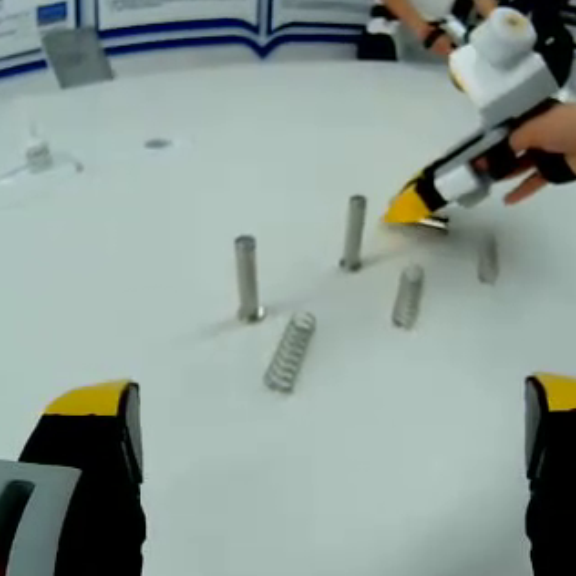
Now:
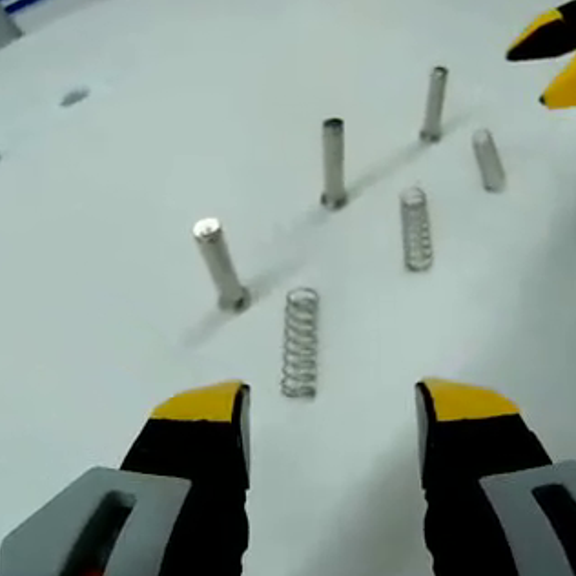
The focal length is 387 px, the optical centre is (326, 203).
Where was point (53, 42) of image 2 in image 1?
[145, 93]
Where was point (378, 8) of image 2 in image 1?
[432, 128]
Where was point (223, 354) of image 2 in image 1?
[225, 350]
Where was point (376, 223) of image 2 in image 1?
[378, 287]
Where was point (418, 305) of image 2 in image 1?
[394, 350]
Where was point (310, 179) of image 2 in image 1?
[335, 246]
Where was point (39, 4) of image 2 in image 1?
[135, 55]
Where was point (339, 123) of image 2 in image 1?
[363, 200]
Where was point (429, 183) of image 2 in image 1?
[429, 265]
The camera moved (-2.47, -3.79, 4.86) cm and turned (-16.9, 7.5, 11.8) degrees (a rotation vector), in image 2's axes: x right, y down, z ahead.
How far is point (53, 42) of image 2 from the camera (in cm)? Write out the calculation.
In image 1: (145, 93)
Lens distortion: too large to triangulate
Estimated depth ≈ 55.5 cm
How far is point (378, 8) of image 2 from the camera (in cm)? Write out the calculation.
In image 1: (432, 128)
Lens distortion: too large to triangulate
Estimated depth ≈ 52.3 cm
